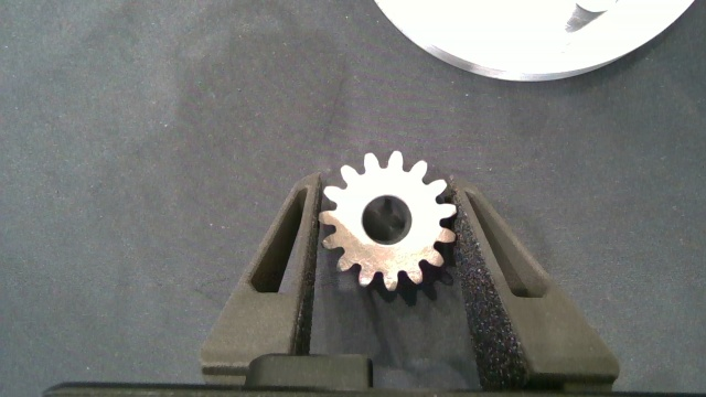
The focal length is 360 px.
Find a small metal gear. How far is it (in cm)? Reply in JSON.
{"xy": [386, 216], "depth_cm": 12.7}
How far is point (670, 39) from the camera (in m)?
0.136
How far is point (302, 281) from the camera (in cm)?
7.9
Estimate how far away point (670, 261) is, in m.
0.132
